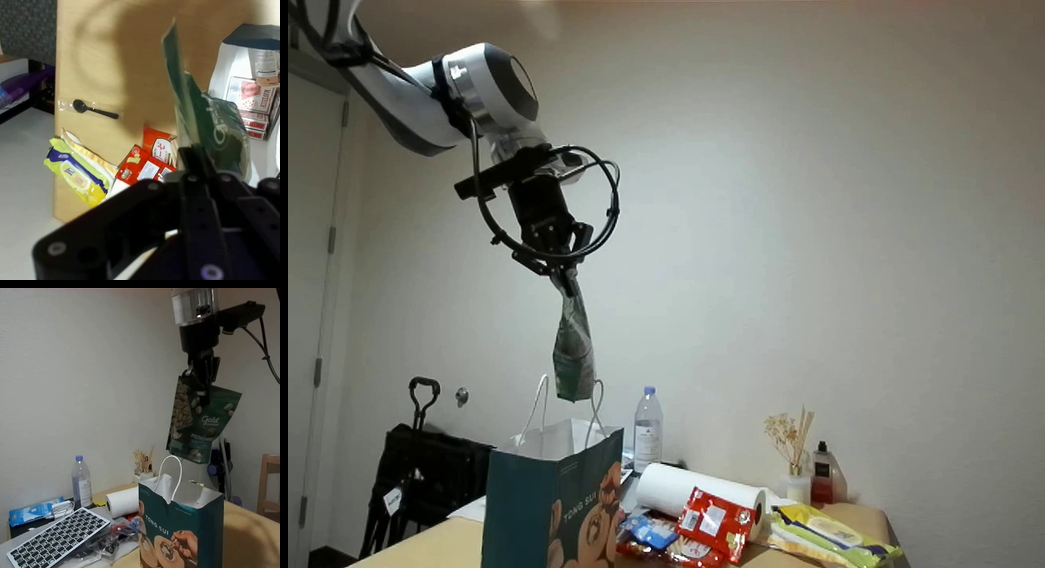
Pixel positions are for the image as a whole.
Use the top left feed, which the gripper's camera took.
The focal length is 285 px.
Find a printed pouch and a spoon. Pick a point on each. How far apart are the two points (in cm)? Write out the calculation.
Printed pouch: at (271, 65), depth ≈ 51.8 cm
Spoon: at (95, 109), depth ≈ 77.0 cm
Gap across the image ≈ 36.8 cm
Depth gap = 77.0 - 51.8 = 25.2 cm
Distance = sqrt(gap across the image^2 + depth gap^2) = sqrt(36.8^2 + 25.2^2) = 44.6 cm
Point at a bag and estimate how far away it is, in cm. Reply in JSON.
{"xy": [269, 37], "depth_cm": 36.1}
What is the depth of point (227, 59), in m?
0.377
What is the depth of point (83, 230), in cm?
9.4
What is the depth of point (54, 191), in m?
0.965
